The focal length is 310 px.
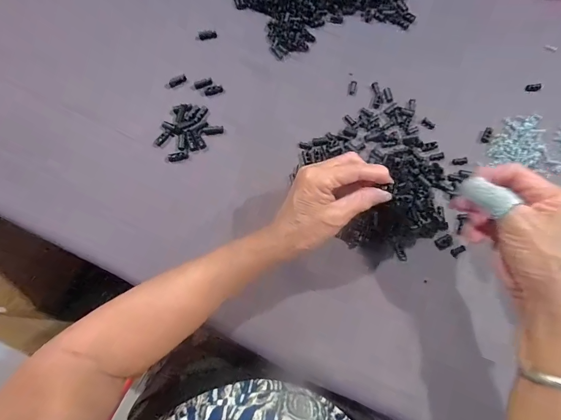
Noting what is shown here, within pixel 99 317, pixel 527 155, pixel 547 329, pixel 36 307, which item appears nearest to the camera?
pixel 547 329

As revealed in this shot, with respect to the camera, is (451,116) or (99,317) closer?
(99,317)

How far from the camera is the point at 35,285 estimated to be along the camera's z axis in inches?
29.25

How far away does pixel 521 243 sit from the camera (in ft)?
0.801

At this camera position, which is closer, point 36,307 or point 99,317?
point 99,317

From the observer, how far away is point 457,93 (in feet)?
1.330

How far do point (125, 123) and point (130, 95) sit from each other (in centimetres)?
3.6

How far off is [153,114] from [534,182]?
441 millimetres

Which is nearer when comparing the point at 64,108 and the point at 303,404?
the point at 64,108

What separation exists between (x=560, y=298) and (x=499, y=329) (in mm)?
93

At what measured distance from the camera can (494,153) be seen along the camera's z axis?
38.2cm

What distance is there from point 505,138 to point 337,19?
277mm

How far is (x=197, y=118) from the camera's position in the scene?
15.84 inches

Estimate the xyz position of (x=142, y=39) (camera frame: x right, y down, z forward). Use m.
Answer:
(-0.174, -0.216, 0.391)

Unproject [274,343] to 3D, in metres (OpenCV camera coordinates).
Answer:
(-0.006, 0.147, 0.339)

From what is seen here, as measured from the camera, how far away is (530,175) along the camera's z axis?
0.263 meters

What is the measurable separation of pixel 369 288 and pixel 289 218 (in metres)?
0.128

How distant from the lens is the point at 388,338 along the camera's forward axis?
321 millimetres

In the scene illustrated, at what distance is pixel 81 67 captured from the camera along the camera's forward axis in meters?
0.311

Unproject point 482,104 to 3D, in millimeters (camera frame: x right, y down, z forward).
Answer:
(262, -137, 401)

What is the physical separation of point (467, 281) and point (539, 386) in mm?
111

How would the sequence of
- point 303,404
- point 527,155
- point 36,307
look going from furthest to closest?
1. point 36,307
2. point 527,155
3. point 303,404

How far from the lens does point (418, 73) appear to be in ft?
1.354
